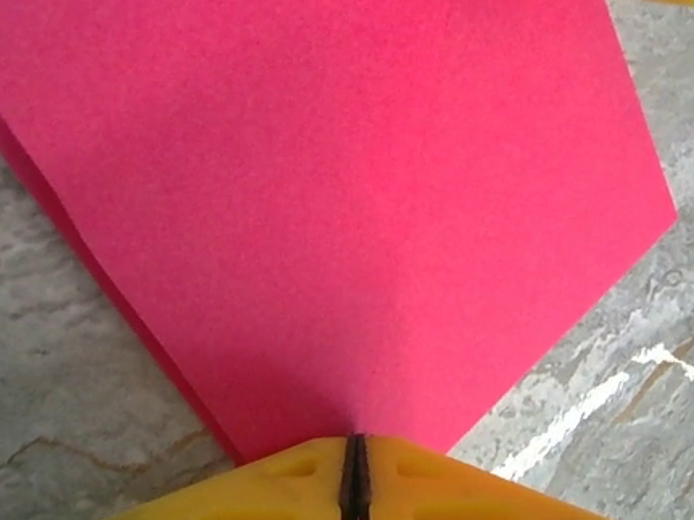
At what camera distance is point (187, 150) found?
0.076 meters

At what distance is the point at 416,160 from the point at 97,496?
6.2 cm

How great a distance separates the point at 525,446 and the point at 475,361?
0.023m

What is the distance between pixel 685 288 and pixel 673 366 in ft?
0.054

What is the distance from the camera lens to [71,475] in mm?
77

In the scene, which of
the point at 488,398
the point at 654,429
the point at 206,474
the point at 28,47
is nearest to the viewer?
the point at 28,47

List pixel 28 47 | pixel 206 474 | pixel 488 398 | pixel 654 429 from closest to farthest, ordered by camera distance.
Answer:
pixel 28 47
pixel 206 474
pixel 488 398
pixel 654 429

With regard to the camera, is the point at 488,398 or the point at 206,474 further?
the point at 488,398

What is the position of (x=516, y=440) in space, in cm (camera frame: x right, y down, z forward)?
(3.0, 3.2, 11.4)

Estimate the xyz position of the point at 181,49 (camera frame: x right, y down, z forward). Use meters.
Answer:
(-0.020, -0.025, 0.074)

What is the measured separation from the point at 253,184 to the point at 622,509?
105mm

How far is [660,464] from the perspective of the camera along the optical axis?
0.137 metres

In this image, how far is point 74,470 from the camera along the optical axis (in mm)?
78

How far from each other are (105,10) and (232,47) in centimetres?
1.5

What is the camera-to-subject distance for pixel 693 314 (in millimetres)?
135

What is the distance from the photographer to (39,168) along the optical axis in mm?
68

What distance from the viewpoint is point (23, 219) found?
0.070m

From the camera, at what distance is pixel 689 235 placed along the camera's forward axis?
0.428 ft

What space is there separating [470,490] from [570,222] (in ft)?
0.187

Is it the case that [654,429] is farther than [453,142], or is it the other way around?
[654,429]

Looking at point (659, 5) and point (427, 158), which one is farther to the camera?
point (659, 5)

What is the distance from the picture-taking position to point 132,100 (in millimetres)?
72

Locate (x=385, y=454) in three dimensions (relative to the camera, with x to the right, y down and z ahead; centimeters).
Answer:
(0.5, 2.5, 8.2)
